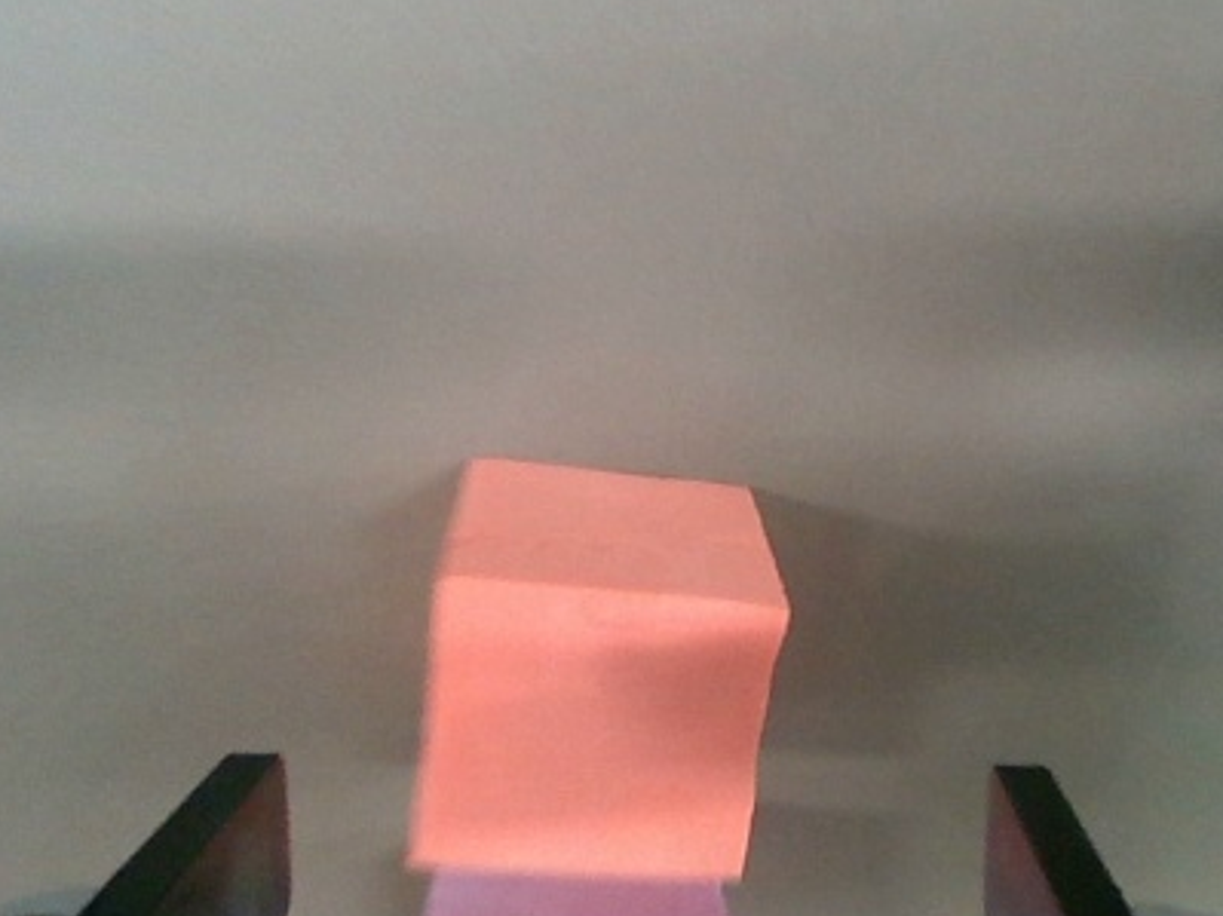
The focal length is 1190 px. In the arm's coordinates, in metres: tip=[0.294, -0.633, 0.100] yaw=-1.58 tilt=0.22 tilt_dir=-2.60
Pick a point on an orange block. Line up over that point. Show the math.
Orange block: pixel (605, 605)
Where the gripper would land: (625, 667)
Gap right in the picture ≈ -0.003 m
Gap up in the picture ≈ 0.012 m
Picture right, in the arm's axes = (cos(yaw), sin(yaw)) = (cos(-1.58), sin(-1.58)) = (-0.009, -1.000)
Picture up, in the arm's axes = (-sin(yaw), cos(yaw)) = (1.000, -0.009)
Move = gap right × picture right + gap up × picture up = -0.003 × (-0.009, -1.000) + 0.012 × (1.000, -0.009) = (0.012, 0.003) m
Goal = tip + move = (0.294, -0.633) + (0.012, 0.003) = (0.306, -0.630) m
Length of the move = √(0.012² + 0.003²) = 0.012 m
Lined up before moving (within 0.02 m)? 0.012 < 0.02, so yes
